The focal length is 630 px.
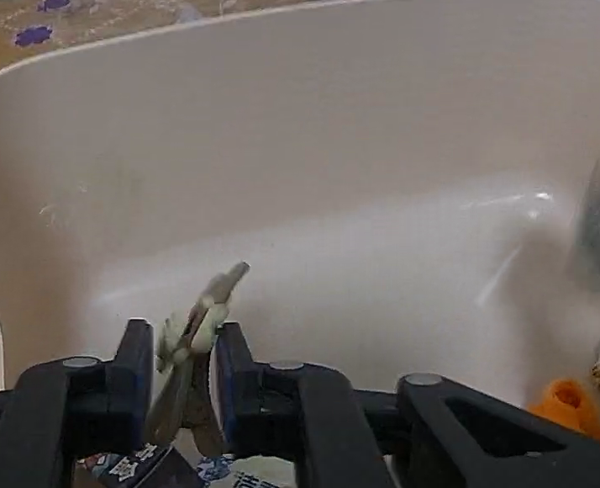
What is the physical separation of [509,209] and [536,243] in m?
0.024

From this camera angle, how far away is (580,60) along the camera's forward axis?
269 millimetres

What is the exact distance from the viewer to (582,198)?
0.305m

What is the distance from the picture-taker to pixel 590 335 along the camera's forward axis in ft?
0.882

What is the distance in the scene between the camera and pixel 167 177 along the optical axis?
0.242m

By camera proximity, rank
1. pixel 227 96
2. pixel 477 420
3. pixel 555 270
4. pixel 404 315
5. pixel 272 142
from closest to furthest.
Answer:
pixel 477 420 → pixel 227 96 → pixel 272 142 → pixel 404 315 → pixel 555 270

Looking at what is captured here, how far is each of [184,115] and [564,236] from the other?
0.203 metres

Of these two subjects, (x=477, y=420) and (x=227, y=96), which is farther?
(x=227, y=96)

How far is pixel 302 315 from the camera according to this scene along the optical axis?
267 mm

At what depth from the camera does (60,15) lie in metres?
0.443

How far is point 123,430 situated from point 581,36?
262 mm

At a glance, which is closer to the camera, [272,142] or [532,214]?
[272,142]

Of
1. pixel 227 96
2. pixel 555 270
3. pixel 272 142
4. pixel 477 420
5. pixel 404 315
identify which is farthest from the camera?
pixel 555 270

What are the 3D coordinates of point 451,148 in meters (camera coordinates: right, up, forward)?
(0.073, 0.043, 0.289)

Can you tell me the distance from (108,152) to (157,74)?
1.41 inches

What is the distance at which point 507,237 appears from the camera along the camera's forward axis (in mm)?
305

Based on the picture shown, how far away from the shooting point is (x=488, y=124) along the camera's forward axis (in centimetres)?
28.8

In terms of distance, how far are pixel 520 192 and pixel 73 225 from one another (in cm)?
22.2

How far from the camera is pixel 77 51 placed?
0.191 m

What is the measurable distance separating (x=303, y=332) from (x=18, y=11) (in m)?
0.368

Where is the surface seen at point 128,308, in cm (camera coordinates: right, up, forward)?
(-7.3, -2.8, 26.2)

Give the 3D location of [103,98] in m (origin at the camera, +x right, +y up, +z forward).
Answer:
(-0.068, 0.051, 0.207)

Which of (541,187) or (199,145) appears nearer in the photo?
(199,145)
